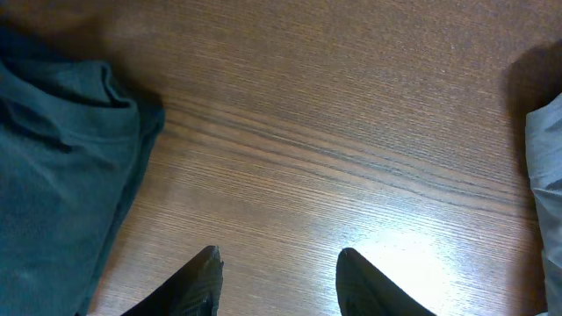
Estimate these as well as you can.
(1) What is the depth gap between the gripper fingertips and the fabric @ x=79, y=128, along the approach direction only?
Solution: 13.0 centimeters or so.
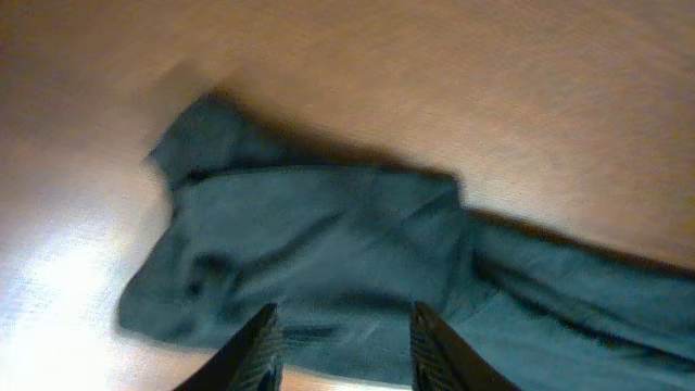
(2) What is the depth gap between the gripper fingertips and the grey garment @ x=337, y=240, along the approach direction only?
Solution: 14.1 centimeters or so.
